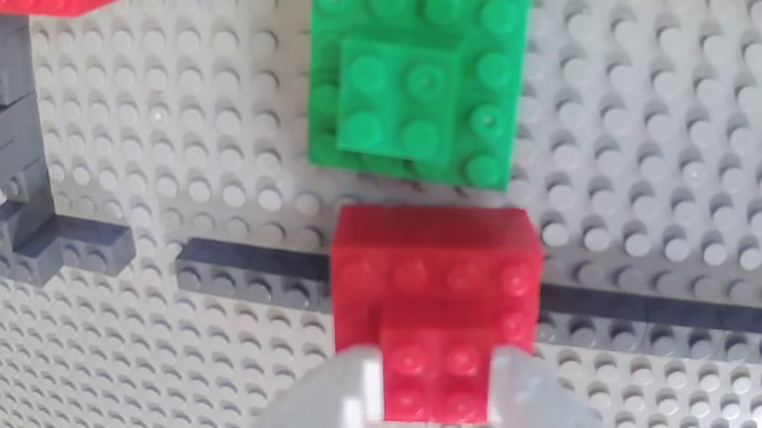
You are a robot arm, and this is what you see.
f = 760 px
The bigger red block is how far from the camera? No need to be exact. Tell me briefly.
About 12 cm from the camera.
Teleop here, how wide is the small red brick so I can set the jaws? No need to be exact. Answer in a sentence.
I'd estimate 3 cm.
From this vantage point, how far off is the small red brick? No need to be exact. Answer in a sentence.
The depth is 12 cm.
